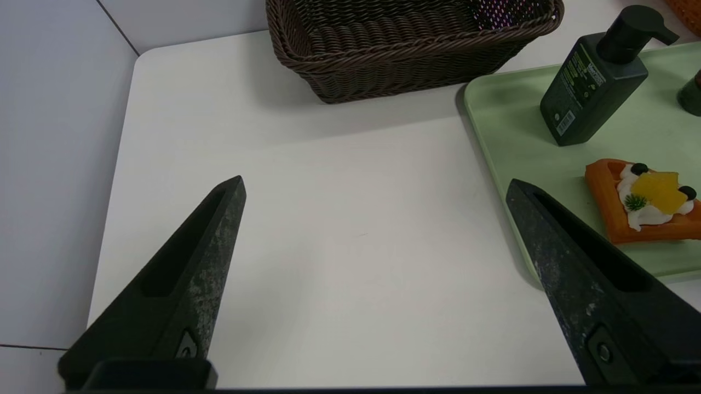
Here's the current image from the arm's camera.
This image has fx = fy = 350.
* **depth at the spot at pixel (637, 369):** 6.8 cm.
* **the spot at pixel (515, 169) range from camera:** 38.1 cm.
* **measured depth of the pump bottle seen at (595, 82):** 32.0 cm.
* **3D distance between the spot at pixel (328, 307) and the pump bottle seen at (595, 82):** 32.2 cm.
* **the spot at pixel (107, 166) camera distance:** 43.7 cm.
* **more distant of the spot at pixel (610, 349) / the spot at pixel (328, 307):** The spot at pixel (328, 307).
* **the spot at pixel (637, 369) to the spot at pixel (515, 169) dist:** 34.3 cm.
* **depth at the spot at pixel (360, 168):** 39.8 cm.
